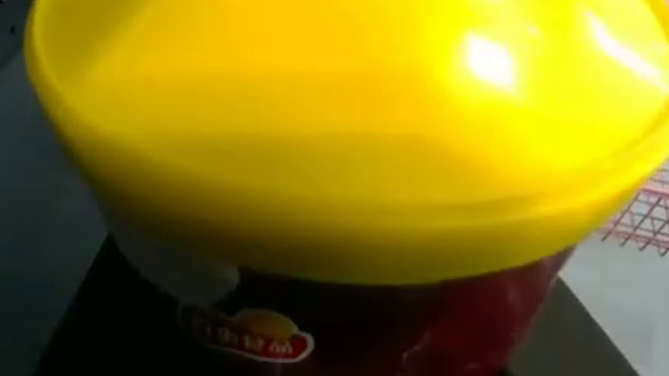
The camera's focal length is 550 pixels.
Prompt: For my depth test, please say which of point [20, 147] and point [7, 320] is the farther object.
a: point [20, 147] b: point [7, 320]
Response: a: point [20, 147]

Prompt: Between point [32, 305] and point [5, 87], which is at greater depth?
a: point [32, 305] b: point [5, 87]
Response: b: point [5, 87]

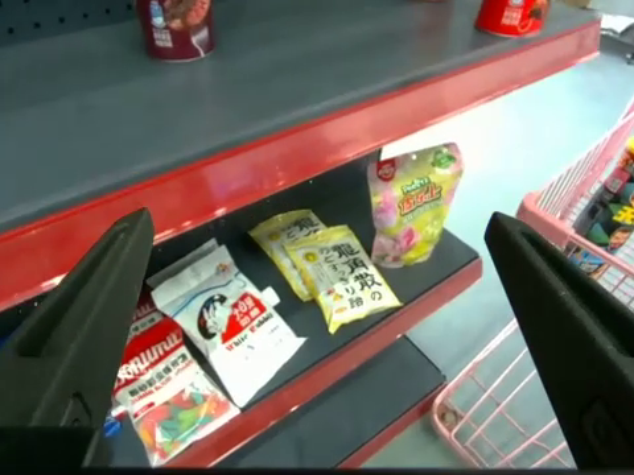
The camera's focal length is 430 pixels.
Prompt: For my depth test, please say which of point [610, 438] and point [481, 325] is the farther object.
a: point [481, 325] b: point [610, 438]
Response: a: point [481, 325]

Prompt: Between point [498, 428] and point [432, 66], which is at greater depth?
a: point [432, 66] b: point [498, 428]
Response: b: point [498, 428]

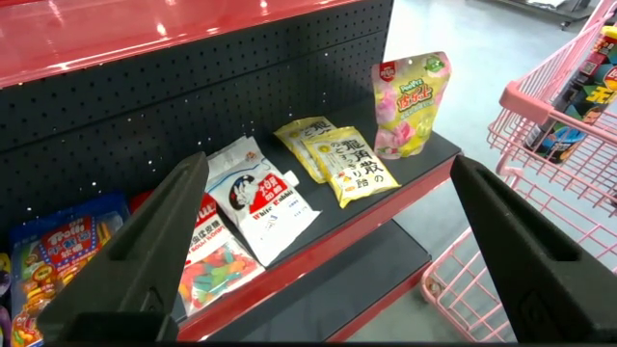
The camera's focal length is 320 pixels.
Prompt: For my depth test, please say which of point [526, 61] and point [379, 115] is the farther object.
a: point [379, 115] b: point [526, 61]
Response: b: point [526, 61]

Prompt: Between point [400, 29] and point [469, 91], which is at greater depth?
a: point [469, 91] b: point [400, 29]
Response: b: point [400, 29]

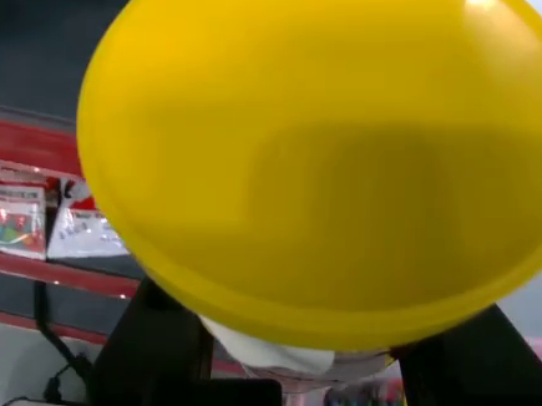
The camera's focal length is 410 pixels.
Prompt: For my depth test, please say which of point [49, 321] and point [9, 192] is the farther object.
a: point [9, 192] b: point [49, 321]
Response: b: point [49, 321]

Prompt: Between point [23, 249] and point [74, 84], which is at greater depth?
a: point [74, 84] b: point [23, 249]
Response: b: point [23, 249]

